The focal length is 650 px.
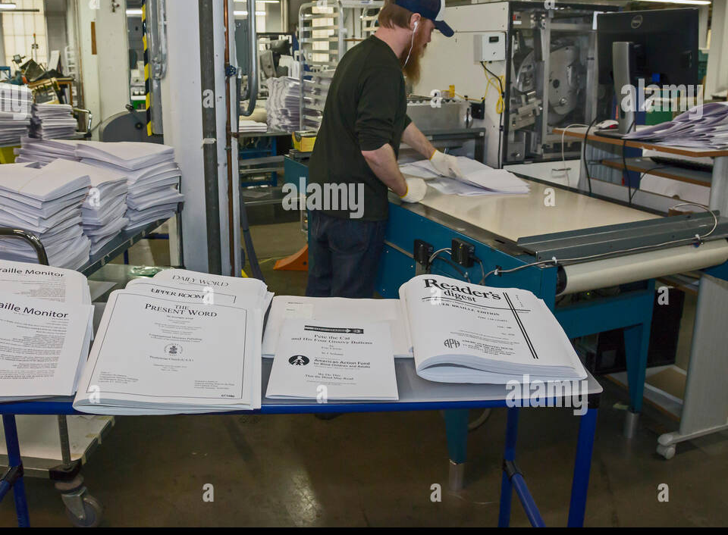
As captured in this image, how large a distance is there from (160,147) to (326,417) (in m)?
1.27

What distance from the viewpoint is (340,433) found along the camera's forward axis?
8.52ft

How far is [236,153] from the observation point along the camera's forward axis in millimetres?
2782

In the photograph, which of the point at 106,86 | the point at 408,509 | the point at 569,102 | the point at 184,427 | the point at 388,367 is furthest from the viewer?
the point at 106,86

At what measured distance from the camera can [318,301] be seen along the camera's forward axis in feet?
4.95

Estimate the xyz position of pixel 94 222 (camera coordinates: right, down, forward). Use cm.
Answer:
(-84, -14, 197)

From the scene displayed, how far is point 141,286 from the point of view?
126 cm

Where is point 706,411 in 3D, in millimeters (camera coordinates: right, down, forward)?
(1258, 529, 2519)

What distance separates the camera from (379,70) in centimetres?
225

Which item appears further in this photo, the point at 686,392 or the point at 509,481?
the point at 686,392

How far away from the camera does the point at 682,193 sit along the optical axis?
10.7ft

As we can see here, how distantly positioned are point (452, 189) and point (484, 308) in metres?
1.29

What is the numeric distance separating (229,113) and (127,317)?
5.63 feet

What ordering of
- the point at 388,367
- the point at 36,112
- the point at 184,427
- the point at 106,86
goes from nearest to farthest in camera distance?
the point at 388,367, the point at 184,427, the point at 36,112, the point at 106,86

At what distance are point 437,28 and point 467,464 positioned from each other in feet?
5.24

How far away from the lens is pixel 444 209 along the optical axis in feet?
7.52

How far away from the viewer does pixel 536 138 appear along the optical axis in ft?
11.6

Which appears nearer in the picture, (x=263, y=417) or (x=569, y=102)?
(x=263, y=417)

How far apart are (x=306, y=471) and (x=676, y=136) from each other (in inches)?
69.3

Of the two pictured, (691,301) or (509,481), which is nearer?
(509,481)

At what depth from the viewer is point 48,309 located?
1.18 m

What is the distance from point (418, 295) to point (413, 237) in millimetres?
1057
